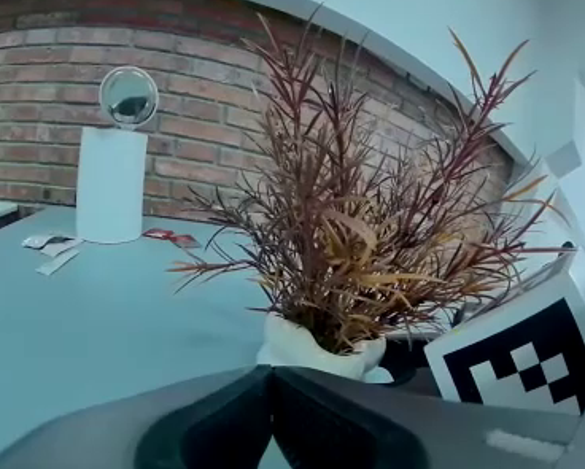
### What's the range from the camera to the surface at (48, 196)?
0.488 metres

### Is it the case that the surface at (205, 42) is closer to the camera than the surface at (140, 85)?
No

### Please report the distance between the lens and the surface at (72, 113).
0.463 metres

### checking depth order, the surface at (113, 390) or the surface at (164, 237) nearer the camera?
The surface at (113, 390)

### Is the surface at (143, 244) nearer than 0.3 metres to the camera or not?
No

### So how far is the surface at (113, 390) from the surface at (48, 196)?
0.693 metres

